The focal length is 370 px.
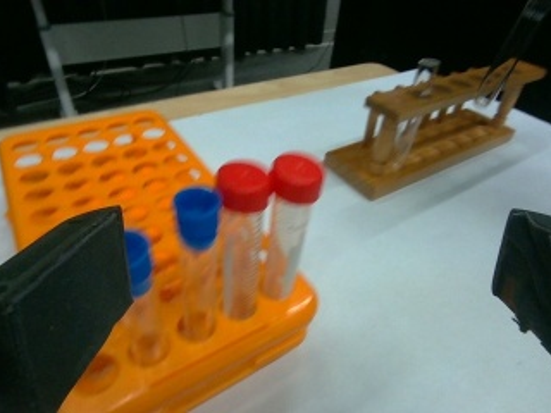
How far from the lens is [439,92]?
32.1cm

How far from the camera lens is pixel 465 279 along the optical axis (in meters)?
0.27

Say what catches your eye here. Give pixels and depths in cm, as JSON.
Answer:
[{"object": "orange rack", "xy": [85, 172], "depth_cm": 25.5}]

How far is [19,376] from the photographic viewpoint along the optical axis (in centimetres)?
5.7

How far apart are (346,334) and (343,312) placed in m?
0.02

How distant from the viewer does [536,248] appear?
7.3 centimetres

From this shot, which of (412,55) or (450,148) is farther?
(412,55)

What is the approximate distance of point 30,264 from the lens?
6.3cm

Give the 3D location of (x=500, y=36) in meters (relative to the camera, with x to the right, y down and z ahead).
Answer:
(0.578, -0.437, 0.954)

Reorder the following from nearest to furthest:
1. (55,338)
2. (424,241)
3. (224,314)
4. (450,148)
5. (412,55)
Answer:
(55,338)
(224,314)
(424,241)
(450,148)
(412,55)

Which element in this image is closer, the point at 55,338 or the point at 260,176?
the point at 55,338

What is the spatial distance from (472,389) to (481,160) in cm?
27.5

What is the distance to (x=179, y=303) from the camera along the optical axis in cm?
18.2

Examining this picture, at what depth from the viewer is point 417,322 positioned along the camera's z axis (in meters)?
0.24

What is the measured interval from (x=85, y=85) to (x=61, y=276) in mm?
2125

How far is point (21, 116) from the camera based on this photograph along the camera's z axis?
1.64 meters

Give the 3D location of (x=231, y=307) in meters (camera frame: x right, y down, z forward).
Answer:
(-0.020, 0.047, 0.173)

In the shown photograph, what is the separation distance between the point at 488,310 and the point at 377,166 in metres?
0.14
